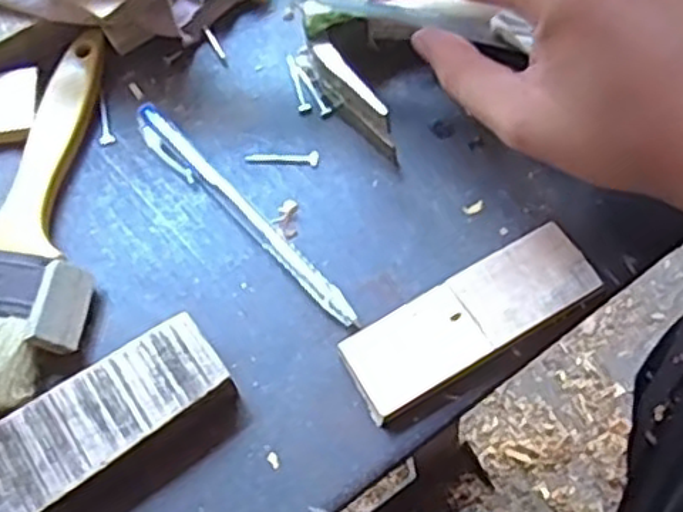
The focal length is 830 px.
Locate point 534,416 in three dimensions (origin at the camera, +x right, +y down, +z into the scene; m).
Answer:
(0.230, 0.191, 0.993)

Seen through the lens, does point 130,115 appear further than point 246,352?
Yes

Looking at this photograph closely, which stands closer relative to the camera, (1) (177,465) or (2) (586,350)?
(1) (177,465)

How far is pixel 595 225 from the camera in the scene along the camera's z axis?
0.323 m

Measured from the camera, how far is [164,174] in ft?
1.165

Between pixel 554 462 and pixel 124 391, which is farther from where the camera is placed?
pixel 554 462

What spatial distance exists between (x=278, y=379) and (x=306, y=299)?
0.033m

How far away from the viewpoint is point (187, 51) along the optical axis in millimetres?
376

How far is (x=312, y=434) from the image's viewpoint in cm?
30.1

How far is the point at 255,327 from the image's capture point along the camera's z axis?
0.322m

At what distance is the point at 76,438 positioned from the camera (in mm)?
290

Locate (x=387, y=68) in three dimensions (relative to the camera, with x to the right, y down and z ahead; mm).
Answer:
(20, -81, 363)

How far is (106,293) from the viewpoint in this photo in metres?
0.333

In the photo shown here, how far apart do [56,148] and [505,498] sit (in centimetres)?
75.0

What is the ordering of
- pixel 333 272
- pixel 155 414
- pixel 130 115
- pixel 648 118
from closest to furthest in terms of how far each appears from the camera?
pixel 648 118 → pixel 155 414 → pixel 333 272 → pixel 130 115

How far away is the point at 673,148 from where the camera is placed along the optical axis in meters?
0.262

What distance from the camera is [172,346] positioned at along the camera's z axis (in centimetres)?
30.0

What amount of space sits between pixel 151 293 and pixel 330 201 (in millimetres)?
81

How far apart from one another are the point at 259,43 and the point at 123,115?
69 mm

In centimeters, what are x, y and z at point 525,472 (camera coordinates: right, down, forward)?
(21.4, 25.2, 96.7)

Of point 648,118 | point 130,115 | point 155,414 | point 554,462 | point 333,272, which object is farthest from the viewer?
point 554,462

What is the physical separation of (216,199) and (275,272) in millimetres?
42

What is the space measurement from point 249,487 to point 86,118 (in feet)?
0.577
